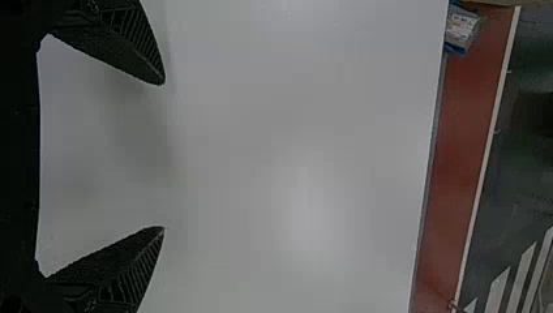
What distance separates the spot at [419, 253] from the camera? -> 2.22m
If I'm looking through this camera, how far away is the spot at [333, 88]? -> 0.27m
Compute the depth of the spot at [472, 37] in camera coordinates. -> 1.63m
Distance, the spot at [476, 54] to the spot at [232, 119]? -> 2.39m
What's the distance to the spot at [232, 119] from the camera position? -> 0.23m
